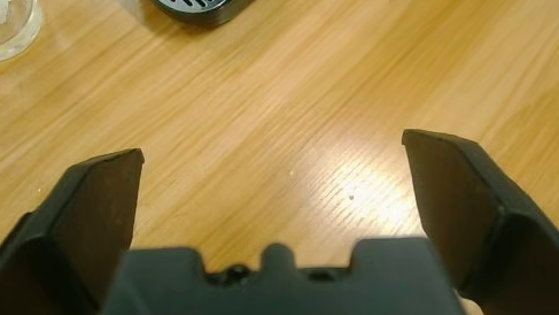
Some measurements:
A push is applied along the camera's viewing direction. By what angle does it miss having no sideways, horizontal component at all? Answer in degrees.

18

